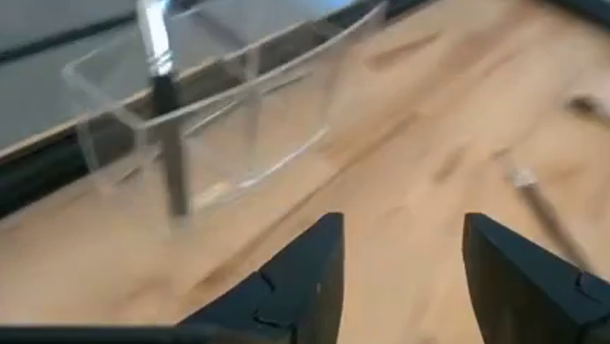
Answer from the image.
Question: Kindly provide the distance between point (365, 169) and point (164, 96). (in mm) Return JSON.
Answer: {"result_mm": 130}

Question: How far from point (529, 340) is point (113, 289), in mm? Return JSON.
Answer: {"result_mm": 204}

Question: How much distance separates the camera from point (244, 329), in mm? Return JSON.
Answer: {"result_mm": 59}

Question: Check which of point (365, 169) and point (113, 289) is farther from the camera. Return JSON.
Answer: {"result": "point (365, 169)"}

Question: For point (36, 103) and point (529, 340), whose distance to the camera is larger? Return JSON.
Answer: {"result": "point (36, 103)"}

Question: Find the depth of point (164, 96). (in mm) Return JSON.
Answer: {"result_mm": 239}

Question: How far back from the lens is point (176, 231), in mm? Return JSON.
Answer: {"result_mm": 254}

